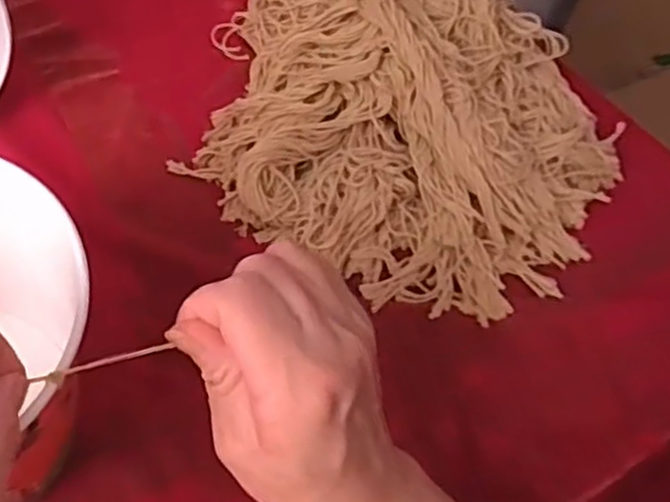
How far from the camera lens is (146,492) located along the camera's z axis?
371mm

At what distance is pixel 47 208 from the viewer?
1.014 feet

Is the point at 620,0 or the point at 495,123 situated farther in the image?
the point at 620,0

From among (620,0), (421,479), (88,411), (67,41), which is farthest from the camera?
(620,0)

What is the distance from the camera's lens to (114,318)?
0.426 meters

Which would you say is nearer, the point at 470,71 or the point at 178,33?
the point at 470,71

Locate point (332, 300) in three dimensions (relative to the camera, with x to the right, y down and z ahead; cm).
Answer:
(-0.2, 1.9, 29.4)

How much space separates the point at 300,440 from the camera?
0.867 feet

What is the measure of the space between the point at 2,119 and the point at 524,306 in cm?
37.3

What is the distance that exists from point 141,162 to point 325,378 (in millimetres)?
294

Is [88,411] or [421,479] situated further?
[88,411]

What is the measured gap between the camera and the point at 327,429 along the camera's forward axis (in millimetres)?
269

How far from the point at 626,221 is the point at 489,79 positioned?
0.432 ft

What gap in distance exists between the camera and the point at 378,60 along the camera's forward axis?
0.506 meters

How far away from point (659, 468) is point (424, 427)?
0.435 m

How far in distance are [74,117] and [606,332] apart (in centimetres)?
38.5

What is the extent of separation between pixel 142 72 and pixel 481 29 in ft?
0.822

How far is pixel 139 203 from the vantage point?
1.578 ft

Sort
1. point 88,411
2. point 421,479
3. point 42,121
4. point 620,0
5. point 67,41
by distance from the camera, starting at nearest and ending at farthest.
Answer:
point 421,479
point 88,411
point 42,121
point 67,41
point 620,0

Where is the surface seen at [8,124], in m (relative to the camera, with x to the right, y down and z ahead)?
(-0.232, -0.091, 0.488)

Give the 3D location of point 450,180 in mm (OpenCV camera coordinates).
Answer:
(72, -46, 499)

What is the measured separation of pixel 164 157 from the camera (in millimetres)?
508

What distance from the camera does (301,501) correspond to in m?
0.280
